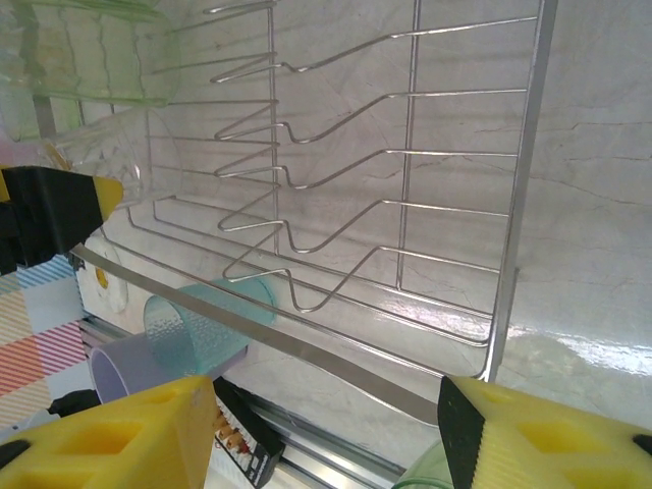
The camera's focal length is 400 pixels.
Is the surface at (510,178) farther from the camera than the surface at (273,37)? No
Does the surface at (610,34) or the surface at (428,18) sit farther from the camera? That would be the surface at (428,18).
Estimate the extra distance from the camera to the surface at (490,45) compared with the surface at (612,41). The surface at (490,45) is 3.2 cm farther back.
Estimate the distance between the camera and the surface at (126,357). Roughly 33.4 cm from the viewpoint.
